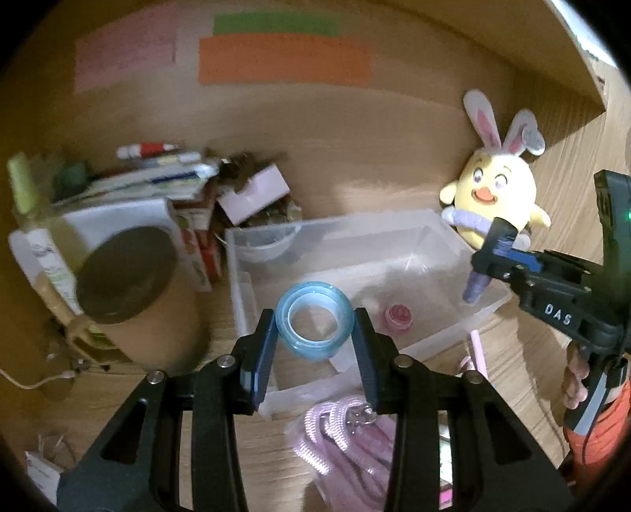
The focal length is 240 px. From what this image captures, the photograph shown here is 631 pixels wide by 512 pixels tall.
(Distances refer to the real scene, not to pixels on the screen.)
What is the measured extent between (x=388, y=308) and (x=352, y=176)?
0.658 feet

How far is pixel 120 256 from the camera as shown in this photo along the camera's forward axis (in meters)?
0.134

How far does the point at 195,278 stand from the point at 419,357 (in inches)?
9.53

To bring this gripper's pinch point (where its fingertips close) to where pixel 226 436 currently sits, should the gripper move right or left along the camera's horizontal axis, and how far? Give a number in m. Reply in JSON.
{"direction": "left", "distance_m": 0.022}

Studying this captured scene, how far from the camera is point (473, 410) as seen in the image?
4.9cm

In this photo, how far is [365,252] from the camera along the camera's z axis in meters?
0.302

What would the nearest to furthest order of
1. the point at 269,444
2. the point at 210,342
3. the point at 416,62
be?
the point at 269,444
the point at 210,342
the point at 416,62

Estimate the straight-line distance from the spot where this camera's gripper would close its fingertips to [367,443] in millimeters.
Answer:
109

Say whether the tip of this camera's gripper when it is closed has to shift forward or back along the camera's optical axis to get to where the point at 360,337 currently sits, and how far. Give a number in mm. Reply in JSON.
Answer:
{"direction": "back", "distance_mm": 32}

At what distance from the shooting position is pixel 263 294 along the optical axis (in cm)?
26.5

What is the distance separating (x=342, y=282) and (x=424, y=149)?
25.7 centimetres

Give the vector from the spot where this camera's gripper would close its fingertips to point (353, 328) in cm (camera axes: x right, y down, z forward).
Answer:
(1.9, 0.2, -1.5)

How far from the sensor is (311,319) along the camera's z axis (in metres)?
0.247

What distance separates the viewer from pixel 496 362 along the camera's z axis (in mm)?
206

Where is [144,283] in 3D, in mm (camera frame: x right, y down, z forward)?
(-105, 17, 121)

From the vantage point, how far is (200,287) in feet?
0.839

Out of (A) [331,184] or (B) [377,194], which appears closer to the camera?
(A) [331,184]

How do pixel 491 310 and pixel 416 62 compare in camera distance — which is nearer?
pixel 491 310

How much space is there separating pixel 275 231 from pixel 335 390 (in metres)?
0.157

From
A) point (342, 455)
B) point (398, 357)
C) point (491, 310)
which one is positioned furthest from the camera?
point (491, 310)

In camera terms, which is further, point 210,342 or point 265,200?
point 265,200

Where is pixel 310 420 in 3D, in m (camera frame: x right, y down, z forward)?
(-0.004, 0.125, 0.153)

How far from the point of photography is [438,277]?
295mm

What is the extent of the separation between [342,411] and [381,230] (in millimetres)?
205

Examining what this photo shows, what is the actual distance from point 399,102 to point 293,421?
0.396 meters

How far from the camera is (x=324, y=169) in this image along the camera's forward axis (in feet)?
1.061

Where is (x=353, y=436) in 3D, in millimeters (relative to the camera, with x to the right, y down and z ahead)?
(28, 133, 141)
